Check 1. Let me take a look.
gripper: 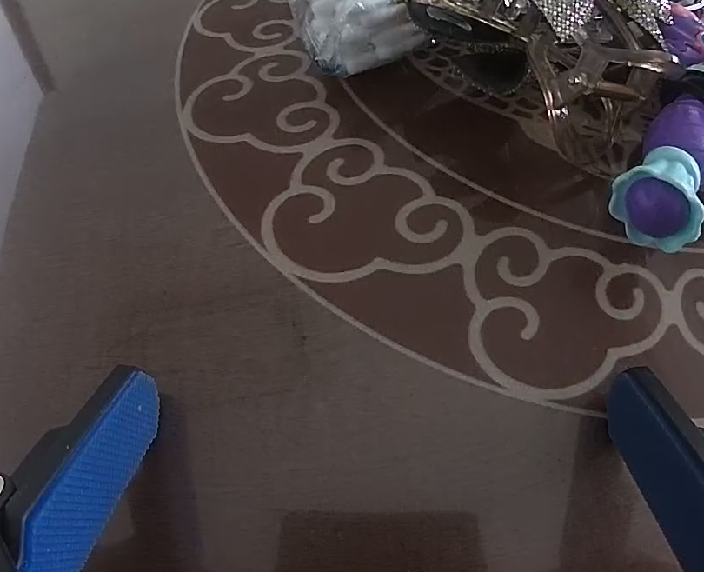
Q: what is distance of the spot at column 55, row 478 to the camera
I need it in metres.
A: Close to 0.074 metres.
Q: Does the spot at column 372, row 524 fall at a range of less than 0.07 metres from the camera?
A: No.
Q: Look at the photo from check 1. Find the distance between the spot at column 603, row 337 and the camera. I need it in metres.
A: Around 0.121 metres.
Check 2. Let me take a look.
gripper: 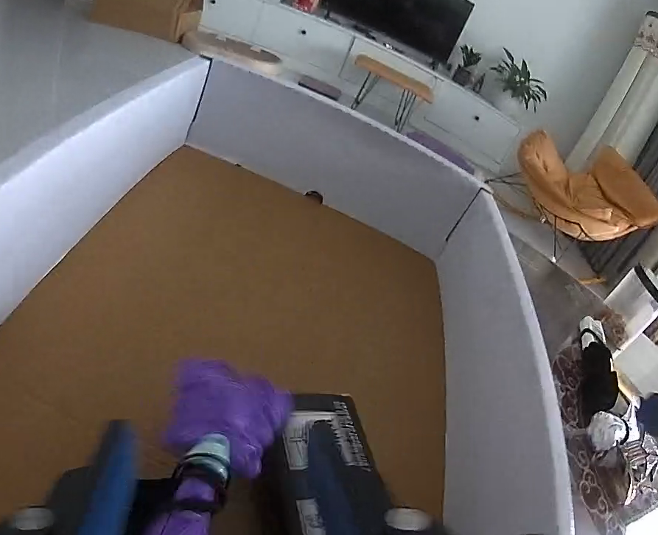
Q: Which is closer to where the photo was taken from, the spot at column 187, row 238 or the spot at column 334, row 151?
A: Going with the spot at column 187, row 238.
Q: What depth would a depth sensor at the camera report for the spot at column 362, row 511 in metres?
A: 0.078 metres from the camera.
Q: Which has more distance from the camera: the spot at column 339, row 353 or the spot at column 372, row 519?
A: The spot at column 339, row 353 is further.
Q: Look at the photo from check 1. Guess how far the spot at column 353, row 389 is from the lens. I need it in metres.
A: The spot at column 353, row 389 sits about 0.119 metres away.
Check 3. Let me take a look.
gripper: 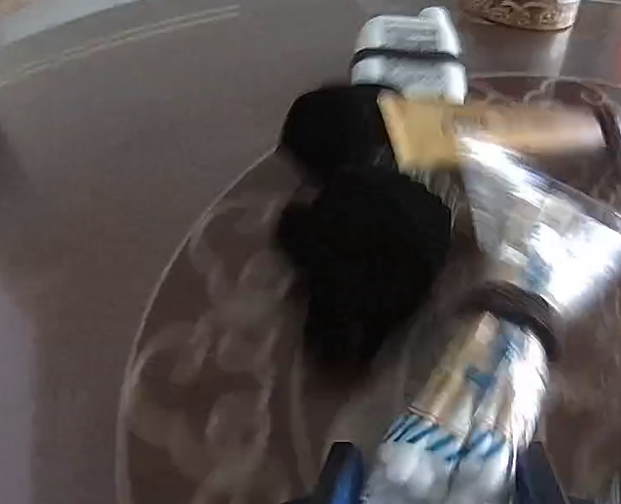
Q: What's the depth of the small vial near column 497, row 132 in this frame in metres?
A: Estimated at 0.172 metres.
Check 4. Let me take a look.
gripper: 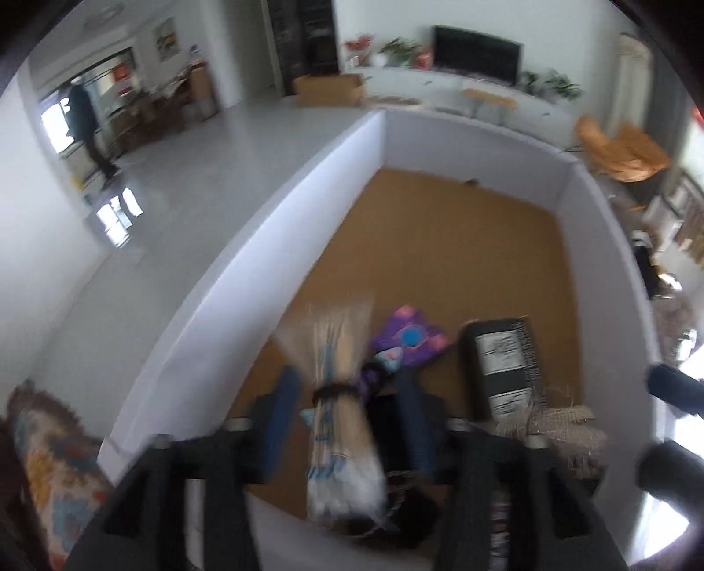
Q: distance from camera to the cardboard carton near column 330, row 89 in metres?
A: Maybe 2.097 metres.
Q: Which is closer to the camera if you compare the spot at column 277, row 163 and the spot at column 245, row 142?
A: The spot at column 277, row 163 is in front.
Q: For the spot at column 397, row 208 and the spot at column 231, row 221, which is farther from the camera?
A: The spot at column 231, row 221.
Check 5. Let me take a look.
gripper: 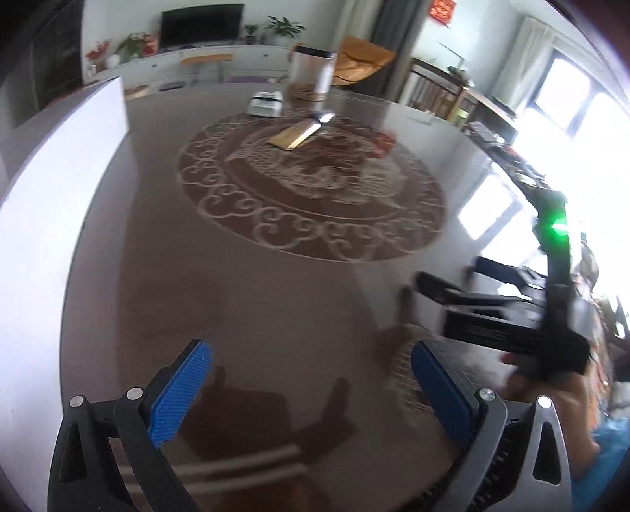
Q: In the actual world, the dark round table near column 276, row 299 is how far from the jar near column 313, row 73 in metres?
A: 0.425 metres
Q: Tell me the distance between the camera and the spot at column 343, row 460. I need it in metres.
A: 0.113 metres.
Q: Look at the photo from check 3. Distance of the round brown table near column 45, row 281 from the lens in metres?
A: Roughly 0.186 metres from the viewpoint.
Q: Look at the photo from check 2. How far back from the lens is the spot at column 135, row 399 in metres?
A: About 0.209 metres.
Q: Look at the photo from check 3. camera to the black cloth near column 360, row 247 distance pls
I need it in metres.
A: It's about 0.135 metres away.
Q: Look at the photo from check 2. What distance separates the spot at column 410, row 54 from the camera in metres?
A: Roughly 2.773 metres.
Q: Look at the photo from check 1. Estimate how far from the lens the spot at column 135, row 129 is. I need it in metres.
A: Close to 0.162 metres.
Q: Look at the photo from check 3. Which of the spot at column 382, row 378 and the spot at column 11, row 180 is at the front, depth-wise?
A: The spot at column 382, row 378 is in front.
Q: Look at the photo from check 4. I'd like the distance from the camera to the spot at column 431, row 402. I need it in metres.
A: About 0.088 metres.
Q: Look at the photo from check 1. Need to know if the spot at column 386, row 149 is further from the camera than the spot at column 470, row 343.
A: Yes.
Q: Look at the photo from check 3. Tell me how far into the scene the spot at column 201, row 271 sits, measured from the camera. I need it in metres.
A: Roughly 0.180 metres.
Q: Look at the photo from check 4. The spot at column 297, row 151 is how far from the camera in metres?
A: Depth: 1.773 metres.
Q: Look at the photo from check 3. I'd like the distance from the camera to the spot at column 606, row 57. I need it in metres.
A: Roughly 0.268 metres from the viewpoint.
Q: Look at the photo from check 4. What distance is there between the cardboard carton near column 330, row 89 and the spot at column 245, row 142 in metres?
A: 1.017 metres or so.
